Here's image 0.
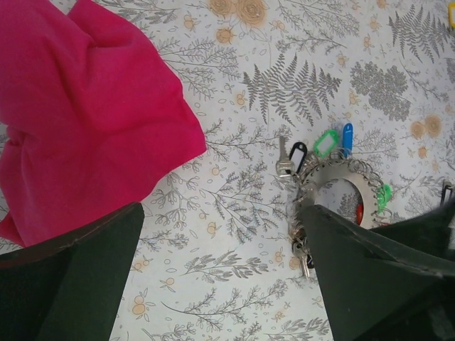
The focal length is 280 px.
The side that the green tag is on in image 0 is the right.
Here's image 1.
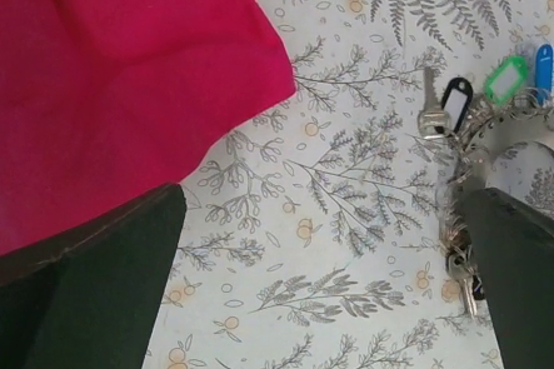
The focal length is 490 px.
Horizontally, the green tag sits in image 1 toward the right.
